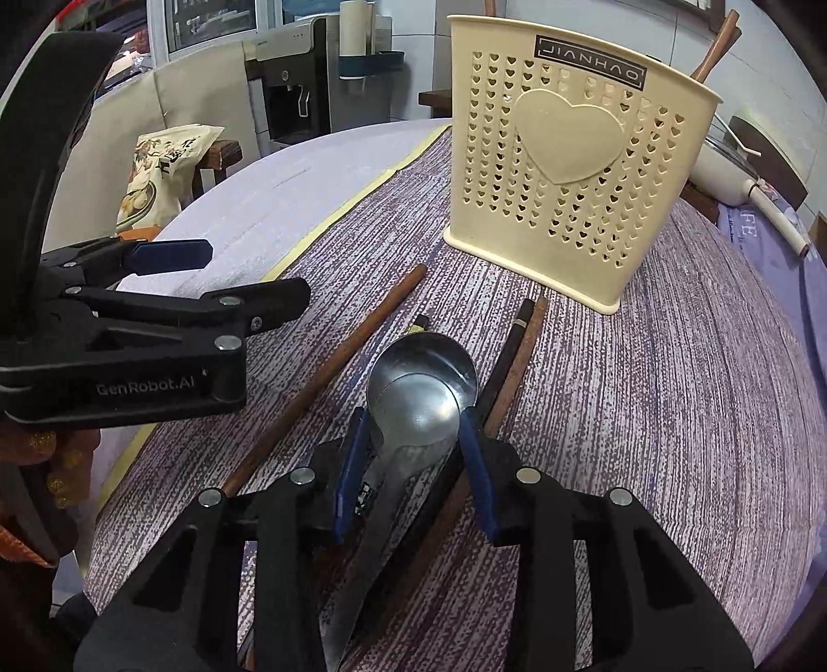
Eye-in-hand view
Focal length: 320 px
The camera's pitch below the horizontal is 53 deg.
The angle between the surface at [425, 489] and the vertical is 90 deg.
